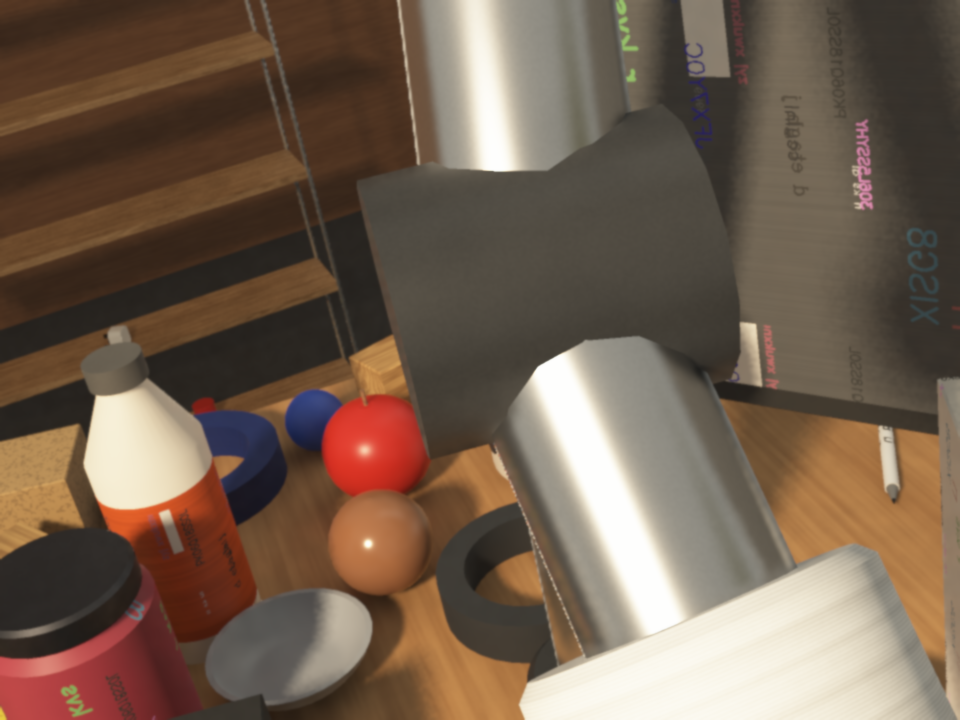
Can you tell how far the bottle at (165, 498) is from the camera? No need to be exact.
I'd estimate 67 cm.
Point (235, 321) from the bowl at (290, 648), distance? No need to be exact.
That's roughly 200 cm.
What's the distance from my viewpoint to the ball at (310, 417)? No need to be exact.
It's roughly 86 cm from the lens.
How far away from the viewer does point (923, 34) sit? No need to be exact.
The camera is 51 cm from point (923, 34).
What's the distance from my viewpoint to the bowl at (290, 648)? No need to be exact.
Close to 71 cm.
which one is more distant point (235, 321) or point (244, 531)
Farther: point (235, 321)
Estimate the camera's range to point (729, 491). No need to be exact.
Approximately 24 cm.
